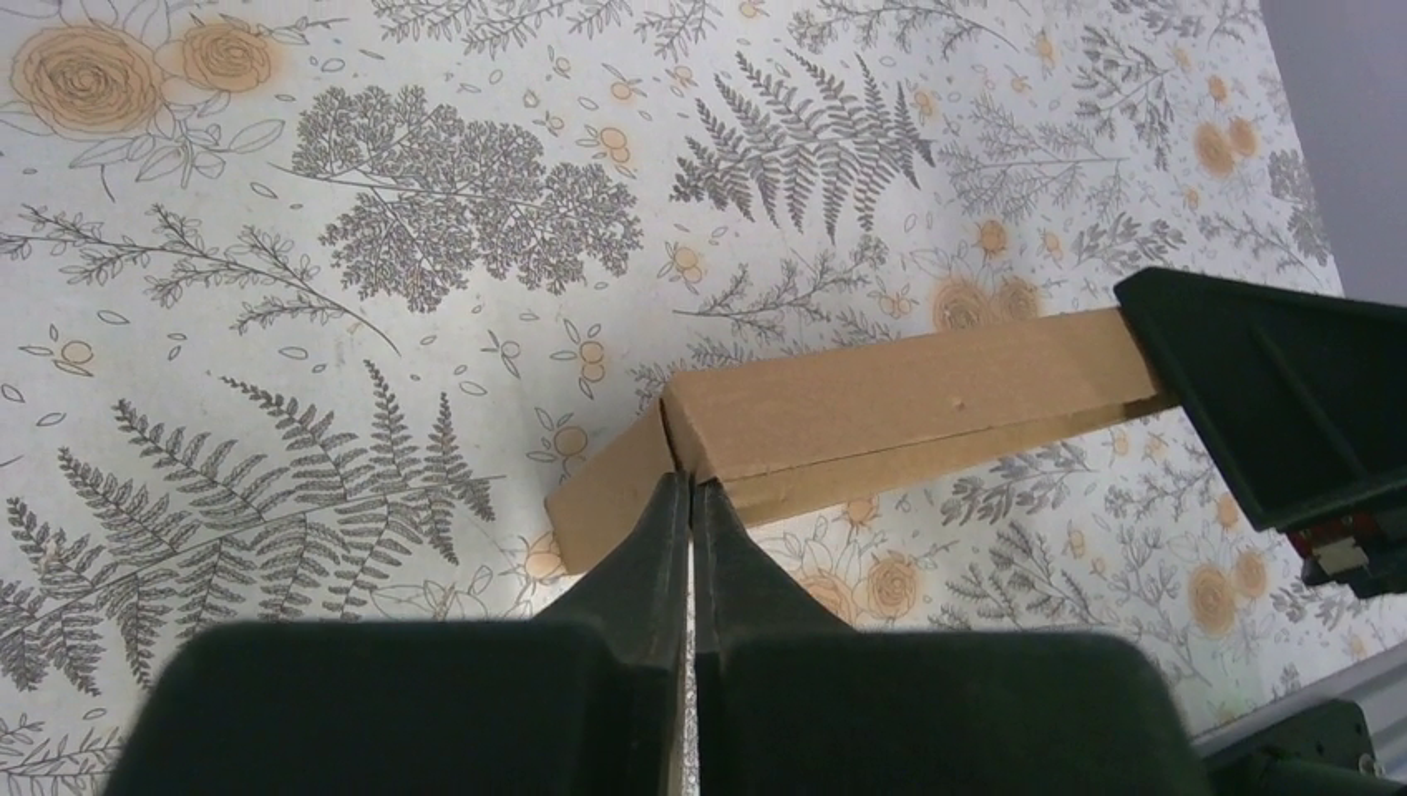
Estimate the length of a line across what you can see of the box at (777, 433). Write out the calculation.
Actual size ≈ 18.7 cm
Opposite edges: (553, 493), (1133, 340)
Size in the image = √((1133 - 553)² + (493 - 340)²) = 600 px
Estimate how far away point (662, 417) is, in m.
0.162
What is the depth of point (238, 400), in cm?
23.3
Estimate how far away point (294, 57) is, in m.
0.260
